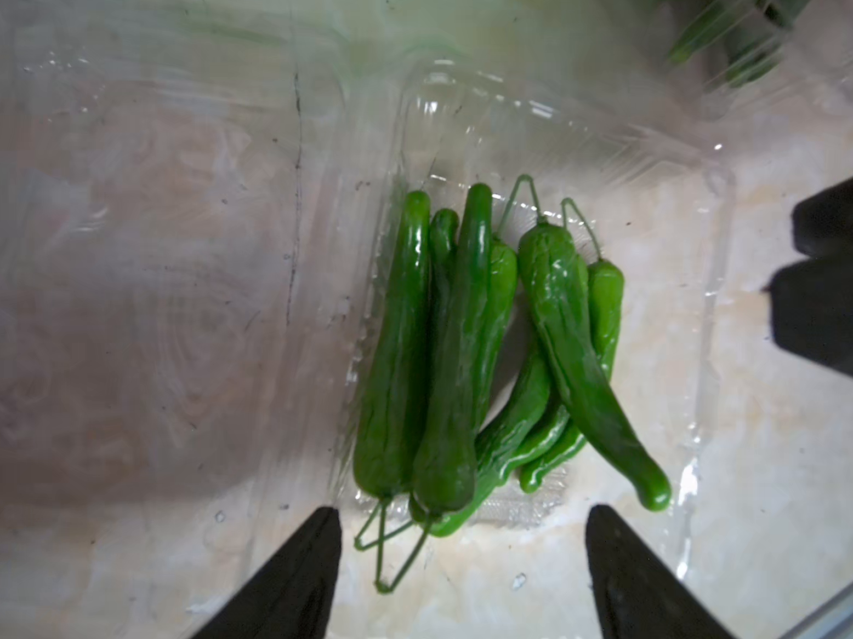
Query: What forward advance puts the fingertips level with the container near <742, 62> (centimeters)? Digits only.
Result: 17.5
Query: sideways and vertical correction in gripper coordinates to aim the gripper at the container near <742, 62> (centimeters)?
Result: right by 15.5 and up by 11.4
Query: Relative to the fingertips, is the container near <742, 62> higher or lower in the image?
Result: higher
